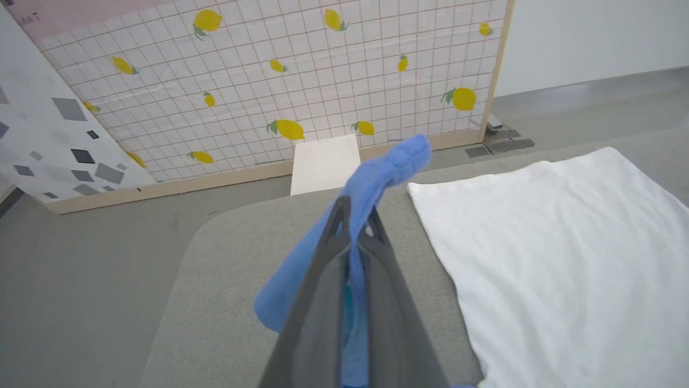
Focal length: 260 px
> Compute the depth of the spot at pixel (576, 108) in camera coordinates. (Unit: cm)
About 106.8cm
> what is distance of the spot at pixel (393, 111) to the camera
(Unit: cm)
About 89.3cm
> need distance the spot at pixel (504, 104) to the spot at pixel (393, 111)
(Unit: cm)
About 56.7cm
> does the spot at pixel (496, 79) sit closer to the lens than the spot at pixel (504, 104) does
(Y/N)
Y
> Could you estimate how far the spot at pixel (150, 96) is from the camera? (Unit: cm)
About 78.9cm
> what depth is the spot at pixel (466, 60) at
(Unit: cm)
About 78.8cm
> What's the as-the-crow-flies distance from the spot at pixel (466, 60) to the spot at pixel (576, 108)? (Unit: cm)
About 67.0cm
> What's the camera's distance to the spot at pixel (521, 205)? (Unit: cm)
About 37.2cm
